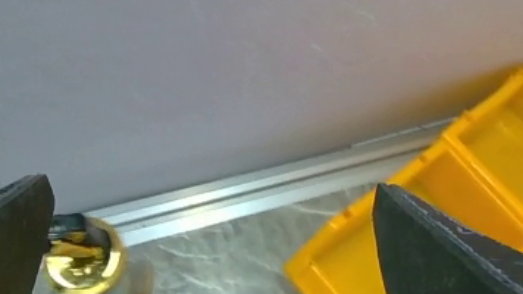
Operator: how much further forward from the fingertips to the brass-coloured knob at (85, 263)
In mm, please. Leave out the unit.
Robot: 24
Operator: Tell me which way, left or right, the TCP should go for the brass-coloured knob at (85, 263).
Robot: left
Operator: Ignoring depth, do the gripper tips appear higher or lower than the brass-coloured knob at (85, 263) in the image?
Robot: higher
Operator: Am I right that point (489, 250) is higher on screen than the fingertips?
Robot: no
